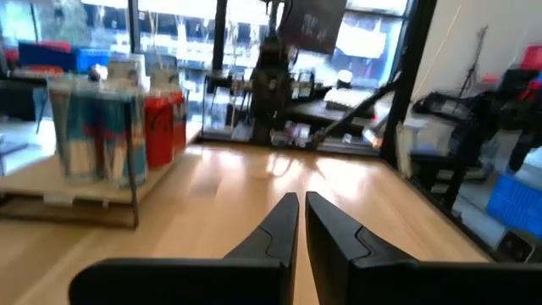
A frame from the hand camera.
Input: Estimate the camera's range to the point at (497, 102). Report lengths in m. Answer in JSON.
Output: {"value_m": 0.733}
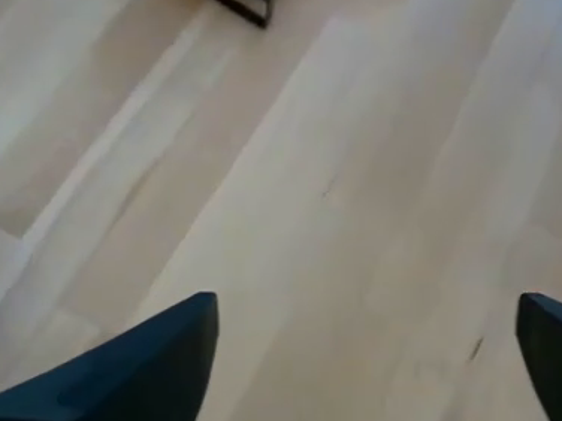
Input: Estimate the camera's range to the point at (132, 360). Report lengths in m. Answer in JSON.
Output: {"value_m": 0.072}
